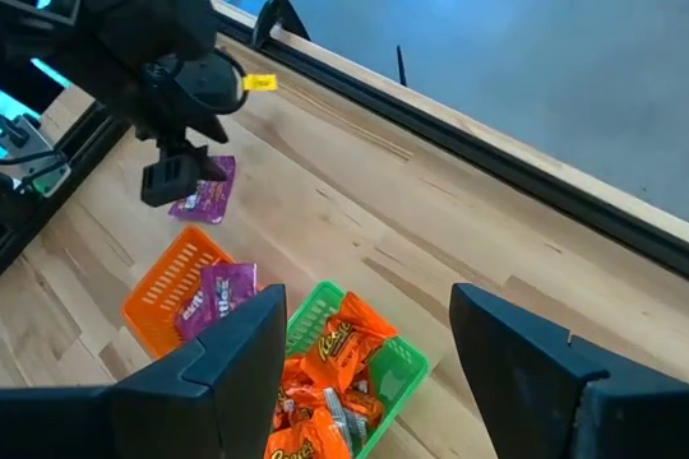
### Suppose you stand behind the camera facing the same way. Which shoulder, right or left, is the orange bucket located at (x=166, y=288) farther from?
right

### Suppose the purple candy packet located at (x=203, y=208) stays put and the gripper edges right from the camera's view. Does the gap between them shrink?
no

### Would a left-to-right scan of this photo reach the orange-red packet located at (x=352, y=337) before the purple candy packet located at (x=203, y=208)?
no

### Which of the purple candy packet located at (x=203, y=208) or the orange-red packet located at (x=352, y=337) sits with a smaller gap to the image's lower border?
the orange-red packet

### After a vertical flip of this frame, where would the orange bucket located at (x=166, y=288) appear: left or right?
left

